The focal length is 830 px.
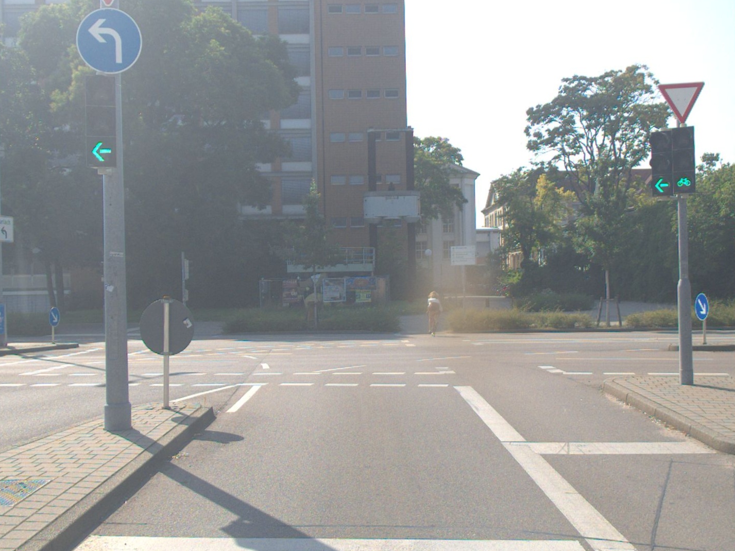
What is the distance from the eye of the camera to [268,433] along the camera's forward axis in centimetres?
834

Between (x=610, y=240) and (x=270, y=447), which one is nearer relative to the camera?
(x=270, y=447)

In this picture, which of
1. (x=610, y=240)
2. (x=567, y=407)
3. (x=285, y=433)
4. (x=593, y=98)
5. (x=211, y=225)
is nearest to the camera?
(x=285, y=433)

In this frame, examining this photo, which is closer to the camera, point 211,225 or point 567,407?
point 567,407

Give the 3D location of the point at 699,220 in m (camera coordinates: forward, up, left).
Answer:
(39.00, 2.44, -15.53)

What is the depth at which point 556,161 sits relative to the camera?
6530cm

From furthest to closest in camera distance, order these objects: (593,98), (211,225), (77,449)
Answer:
1. (593,98)
2. (211,225)
3. (77,449)

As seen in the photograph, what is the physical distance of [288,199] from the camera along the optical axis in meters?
73.6

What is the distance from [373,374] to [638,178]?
55.0 meters

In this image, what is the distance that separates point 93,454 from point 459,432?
3.53 meters

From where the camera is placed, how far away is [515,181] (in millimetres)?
72358

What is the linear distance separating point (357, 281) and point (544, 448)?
123 feet

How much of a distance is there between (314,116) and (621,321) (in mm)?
45707

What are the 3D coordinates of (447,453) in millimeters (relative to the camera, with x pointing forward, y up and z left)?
(7459, -1522, -719)

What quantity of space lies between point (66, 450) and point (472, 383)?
6.48 metres

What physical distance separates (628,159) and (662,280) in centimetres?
1775

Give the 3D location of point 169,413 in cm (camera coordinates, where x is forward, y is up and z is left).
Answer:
(878, -139, 209)

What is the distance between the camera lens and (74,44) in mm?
7664

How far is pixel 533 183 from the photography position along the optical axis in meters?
63.5

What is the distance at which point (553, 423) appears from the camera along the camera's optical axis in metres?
8.94

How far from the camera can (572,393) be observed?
1091cm

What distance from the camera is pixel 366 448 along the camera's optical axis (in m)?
7.69

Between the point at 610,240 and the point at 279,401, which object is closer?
the point at 279,401
